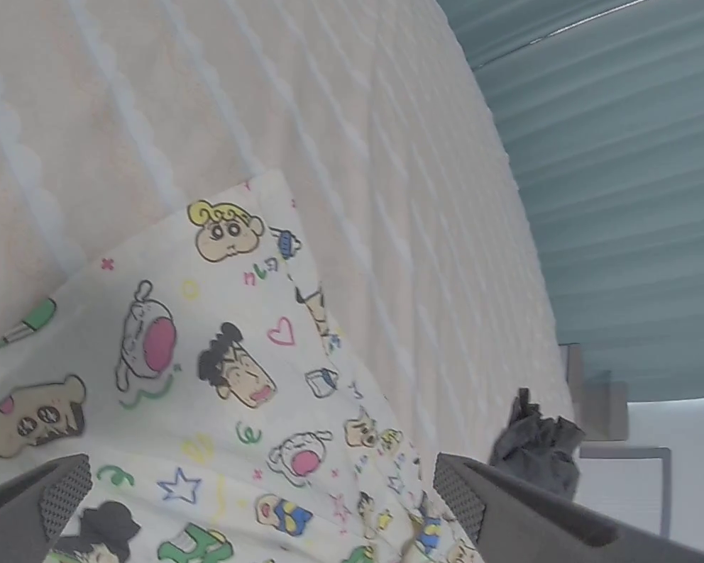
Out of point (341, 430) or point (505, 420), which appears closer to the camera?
point (341, 430)

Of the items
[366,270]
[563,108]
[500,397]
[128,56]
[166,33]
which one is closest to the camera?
[128,56]

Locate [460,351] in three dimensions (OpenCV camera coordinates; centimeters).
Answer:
(15.4, 9.7, 52.3)

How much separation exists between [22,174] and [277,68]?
250 mm

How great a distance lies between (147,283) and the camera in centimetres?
18.1

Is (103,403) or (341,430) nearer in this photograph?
(103,403)

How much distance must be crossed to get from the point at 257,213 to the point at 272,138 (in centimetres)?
7.7

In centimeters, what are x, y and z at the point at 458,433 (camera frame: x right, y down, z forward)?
(15.1, 20.5, 49.0)

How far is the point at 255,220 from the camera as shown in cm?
24.8

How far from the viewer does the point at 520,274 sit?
91.9cm

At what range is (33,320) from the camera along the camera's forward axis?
0.13 metres

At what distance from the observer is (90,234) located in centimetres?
16.1

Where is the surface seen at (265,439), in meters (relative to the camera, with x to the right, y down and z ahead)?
(-0.054, 0.105, 0.227)

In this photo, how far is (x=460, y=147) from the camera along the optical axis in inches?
27.60

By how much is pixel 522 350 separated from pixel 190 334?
2.685 ft

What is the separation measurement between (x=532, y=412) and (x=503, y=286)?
0.915ft

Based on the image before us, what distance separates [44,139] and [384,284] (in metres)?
0.32

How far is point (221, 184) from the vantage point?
0.787 feet

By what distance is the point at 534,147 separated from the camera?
50.19 inches

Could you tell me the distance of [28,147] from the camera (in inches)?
5.40

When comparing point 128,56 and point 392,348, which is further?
point 392,348

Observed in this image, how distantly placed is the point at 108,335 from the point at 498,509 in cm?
17.7

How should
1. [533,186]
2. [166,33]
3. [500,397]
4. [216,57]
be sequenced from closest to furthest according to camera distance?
[166,33], [216,57], [500,397], [533,186]
